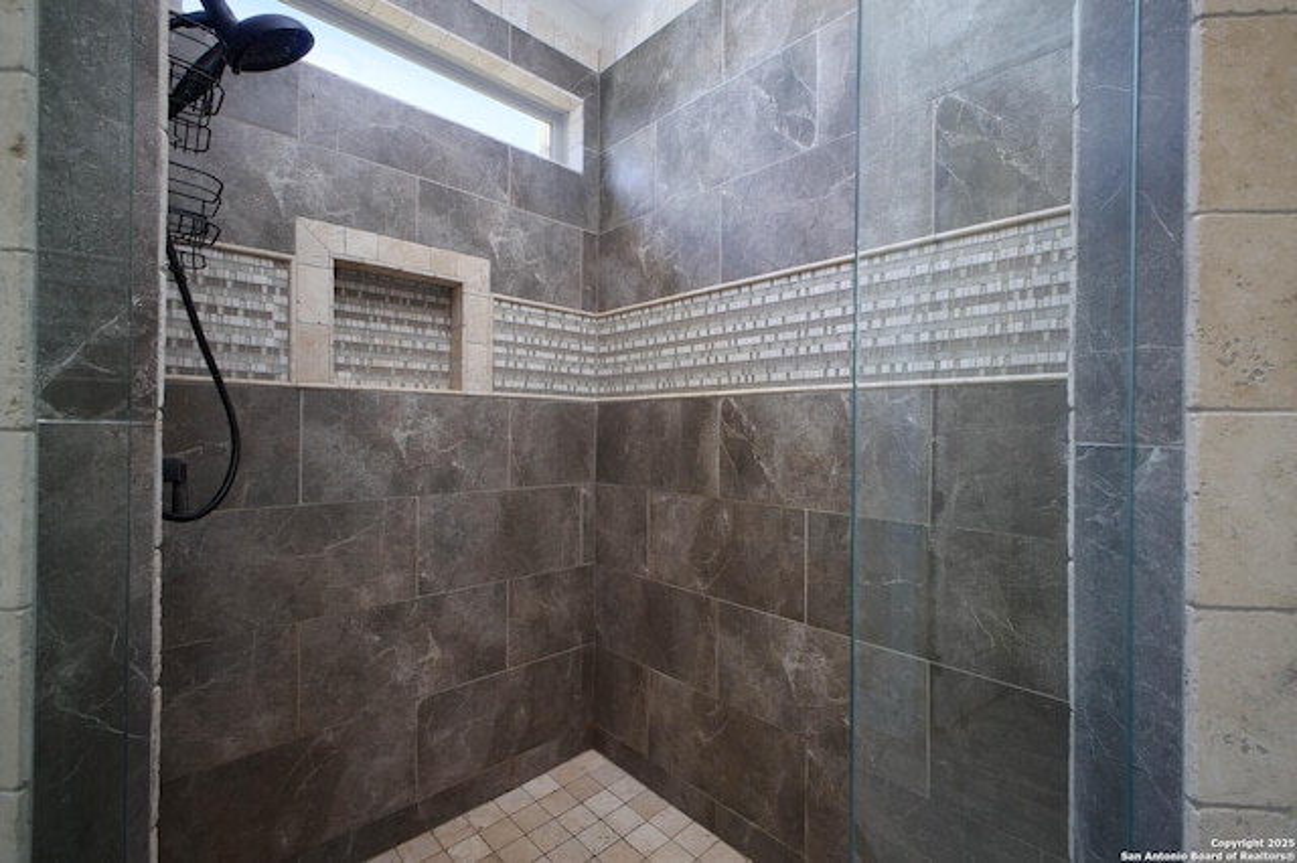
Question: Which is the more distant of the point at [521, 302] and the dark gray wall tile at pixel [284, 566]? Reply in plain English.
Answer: Comparing the point at [521, 302] with the dark gray wall tile at pixel [284, 566], the object at greater depth is the point at [521, 302].

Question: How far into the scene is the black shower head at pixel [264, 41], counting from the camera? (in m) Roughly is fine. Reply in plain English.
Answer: The black shower head at pixel [264, 41] has a depth from the camera of 1.2 metres.

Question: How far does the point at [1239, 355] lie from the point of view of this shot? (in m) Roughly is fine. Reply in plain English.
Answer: The point at [1239, 355] sits 0.8 metres from the camera.

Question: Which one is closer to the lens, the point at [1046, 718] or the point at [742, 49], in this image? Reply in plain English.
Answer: Between the point at [1046, 718] and the point at [742, 49], the one more in the foreground is the point at [1046, 718].

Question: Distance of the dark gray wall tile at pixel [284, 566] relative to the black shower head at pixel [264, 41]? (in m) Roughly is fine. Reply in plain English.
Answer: The vector from the black shower head at pixel [264, 41] to the dark gray wall tile at pixel [284, 566] has a length of 1.2 metres.

